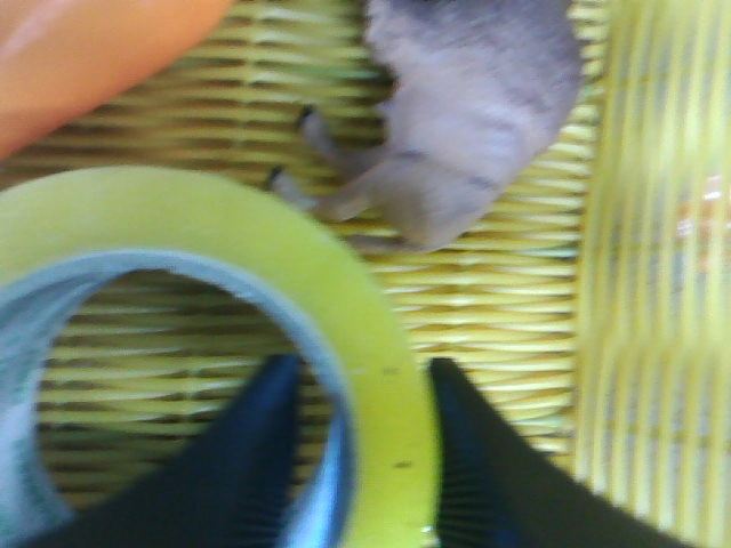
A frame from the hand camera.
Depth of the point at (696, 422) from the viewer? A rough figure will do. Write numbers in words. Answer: Fourteen centimetres
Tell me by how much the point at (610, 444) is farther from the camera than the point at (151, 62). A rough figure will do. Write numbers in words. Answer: Three centimetres
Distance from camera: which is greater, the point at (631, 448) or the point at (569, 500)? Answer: The point at (631, 448)
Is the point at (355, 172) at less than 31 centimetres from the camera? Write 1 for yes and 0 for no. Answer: 1
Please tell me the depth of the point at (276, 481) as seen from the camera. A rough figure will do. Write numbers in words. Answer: Eight centimetres
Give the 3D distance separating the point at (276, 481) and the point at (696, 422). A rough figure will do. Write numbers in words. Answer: Eleven centimetres
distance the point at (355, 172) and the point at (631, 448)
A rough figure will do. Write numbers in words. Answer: Ten centimetres
